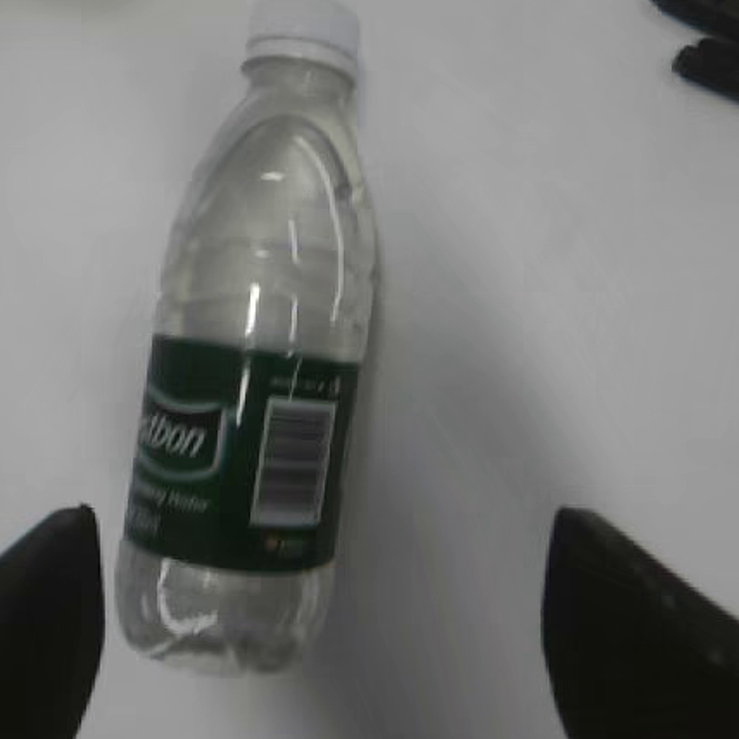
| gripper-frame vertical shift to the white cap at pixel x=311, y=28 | up by 0.07 m |
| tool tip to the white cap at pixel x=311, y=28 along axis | 0.16 m |
